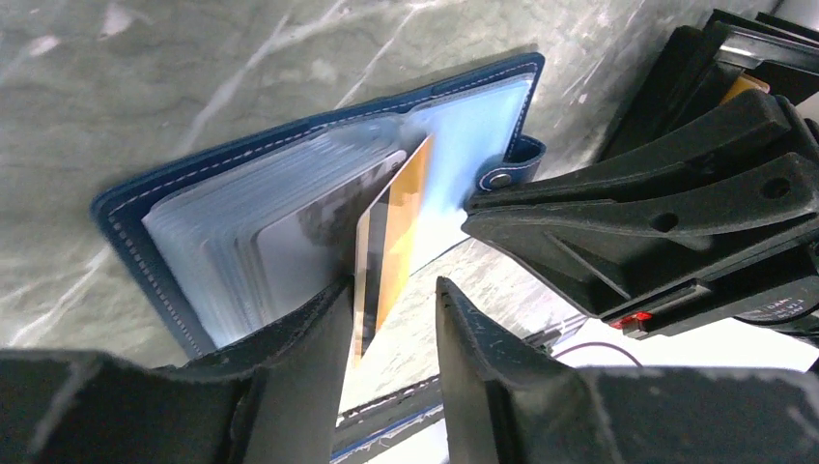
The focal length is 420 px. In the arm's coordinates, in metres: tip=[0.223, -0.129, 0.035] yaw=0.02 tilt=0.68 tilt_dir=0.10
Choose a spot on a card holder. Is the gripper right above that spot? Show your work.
Card holder: pixel (504, 163)
Where the gripper would land: (381, 272)
Gap right in the image ≈ 0.075 m
Gap up in the image ≈ 0.006 m
Image right, in the arm's axes = (cos(yaw), sin(yaw)) = (cos(0.02), sin(0.02)) = (1.000, 0.020)
Image up, in the arm's axes = (-sin(yaw), cos(yaw)) = (-0.020, 1.000)
Move = gap right * image right + gap up * image up = 0.075 * (1.000, 0.020) + 0.006 * (-0.020, 1.000) = (0.075, 0.007) m
Target = tip + move = (0.223, -0.129) + (0.075, 0.007) = (0.298, -0.122) m
Distance to move = sqrt(0.075^2 + 0.007^2) = 0.075 m
Lined up (within 0.02 m)? 0.075 >= 0.02, so no
